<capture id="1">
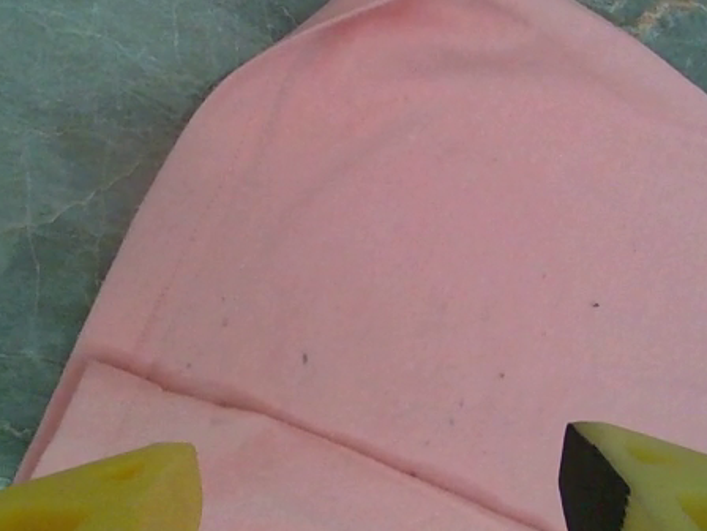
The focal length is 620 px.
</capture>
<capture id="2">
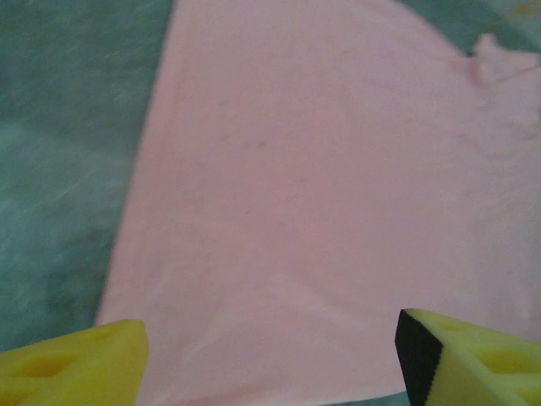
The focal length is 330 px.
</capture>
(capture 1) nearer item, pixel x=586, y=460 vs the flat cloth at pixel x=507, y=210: pixel x=586, y=460
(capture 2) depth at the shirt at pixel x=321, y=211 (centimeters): 31.2
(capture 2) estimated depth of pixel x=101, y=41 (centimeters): 23.8
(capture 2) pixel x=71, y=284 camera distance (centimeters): 21.2
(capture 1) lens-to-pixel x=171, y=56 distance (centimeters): 18.3
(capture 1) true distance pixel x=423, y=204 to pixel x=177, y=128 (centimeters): 8.7
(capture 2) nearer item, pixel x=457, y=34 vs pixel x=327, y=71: pixel x=327, y=71
